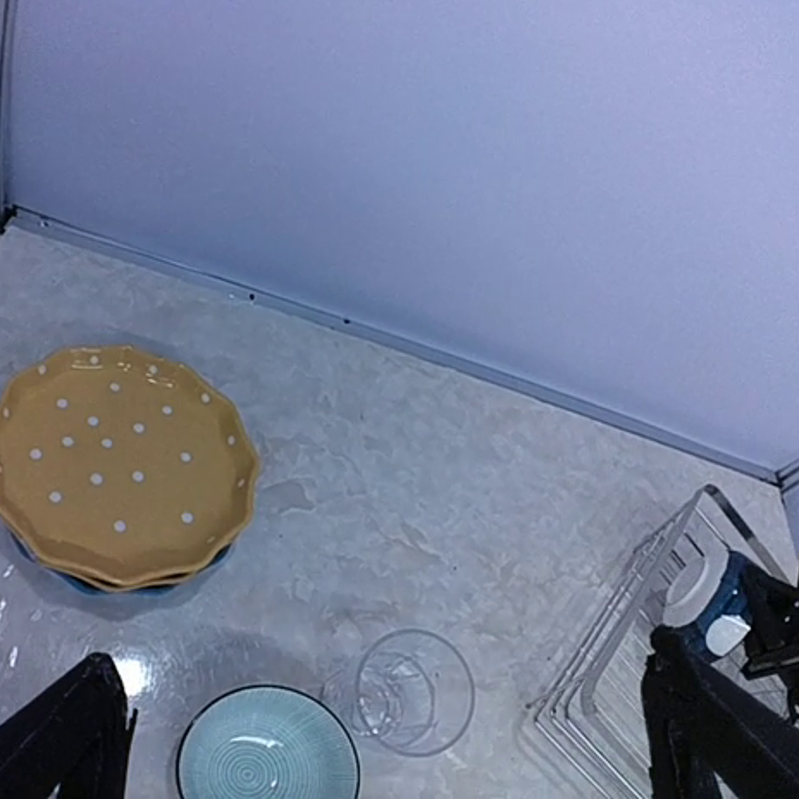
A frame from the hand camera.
> How much left-right adjustment before the fingers are lined up with the blue speckled plate @ (264, 739)?
Left 7.1 cm
> the depth at the blue speckled plate @ (264, 739)?
33.8 cm
> To point directly at the blue speckled plate @ (264, 739), which way does the arm need to shift in the wrist camera view, upward or downward?
Down
